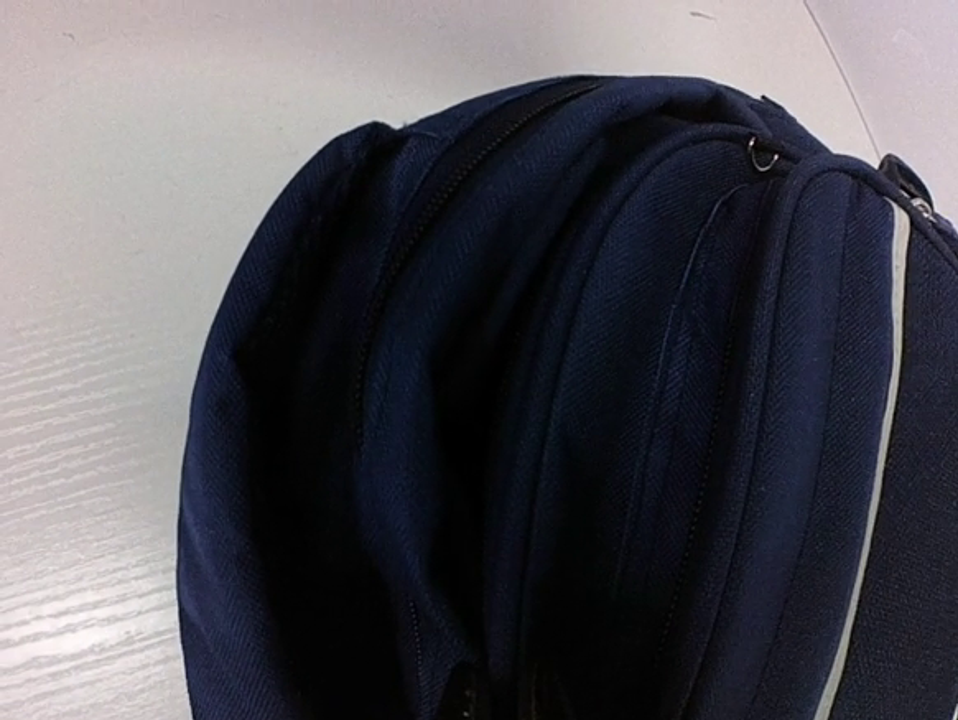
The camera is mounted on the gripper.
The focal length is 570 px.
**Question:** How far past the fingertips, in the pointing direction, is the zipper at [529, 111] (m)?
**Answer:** 0.061 m.

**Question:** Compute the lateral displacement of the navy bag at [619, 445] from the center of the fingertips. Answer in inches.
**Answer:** Roughly 0.6 in to the right for the navy bag at [619, 445].

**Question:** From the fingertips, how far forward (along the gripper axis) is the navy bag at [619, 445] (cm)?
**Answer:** I'd say 2.2 cm.

